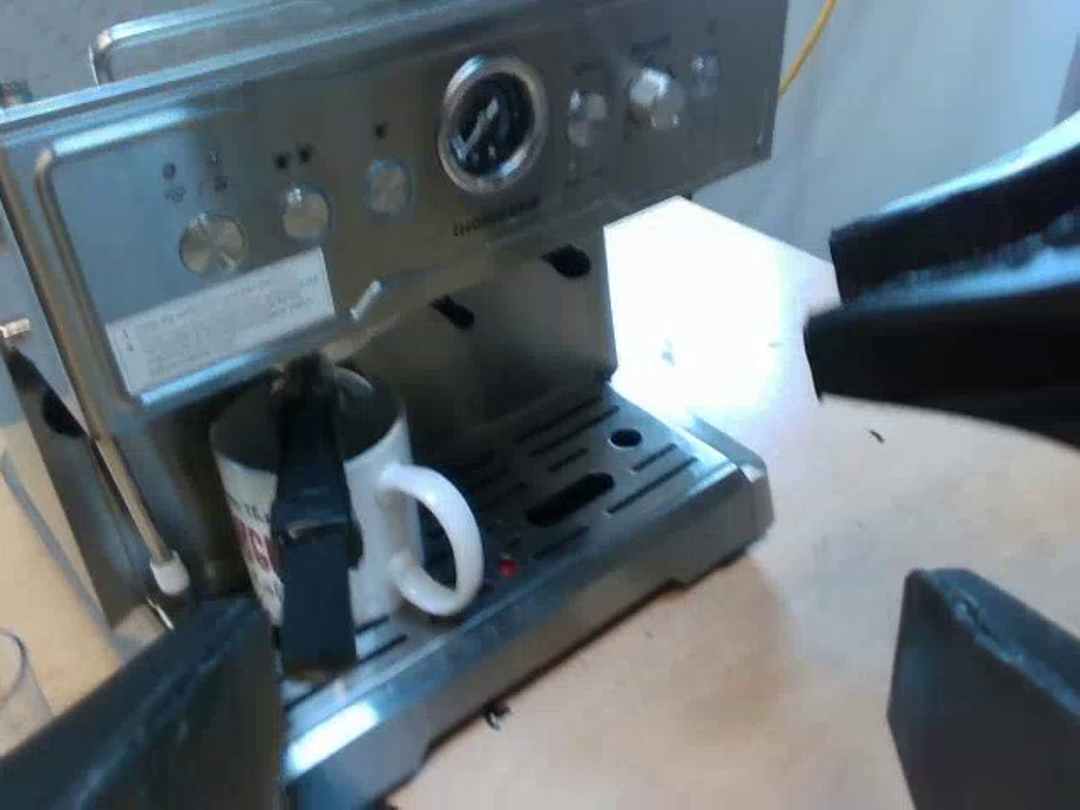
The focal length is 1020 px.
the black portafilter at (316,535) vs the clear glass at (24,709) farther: The clear glass
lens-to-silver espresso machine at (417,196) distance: 0.339 metres
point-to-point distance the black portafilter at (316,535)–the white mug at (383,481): 0.108 metres
